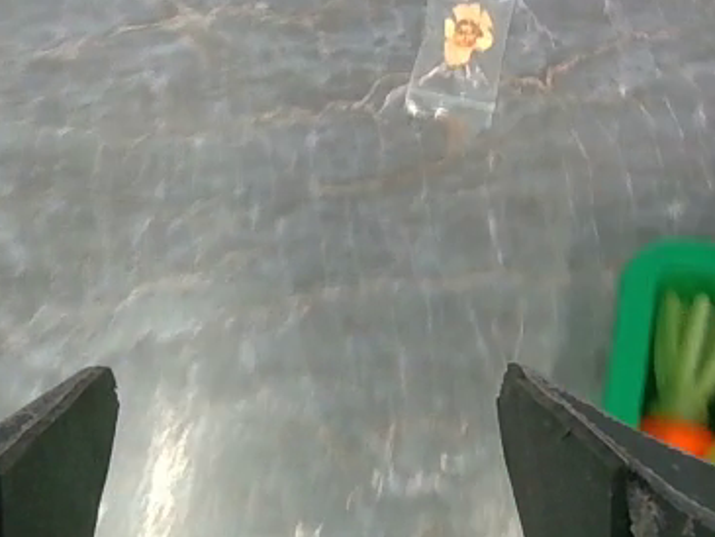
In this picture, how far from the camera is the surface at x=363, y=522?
About 33.9 cm.
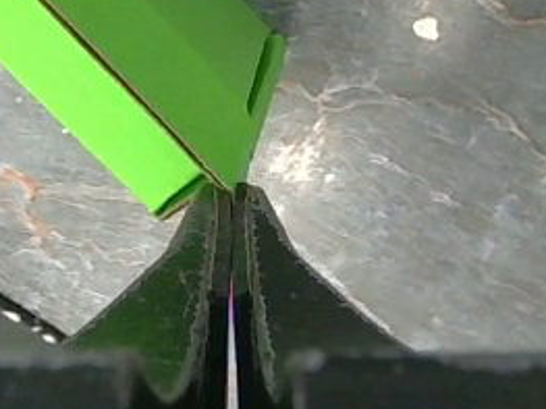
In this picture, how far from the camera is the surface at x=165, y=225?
About 25.4 cm.
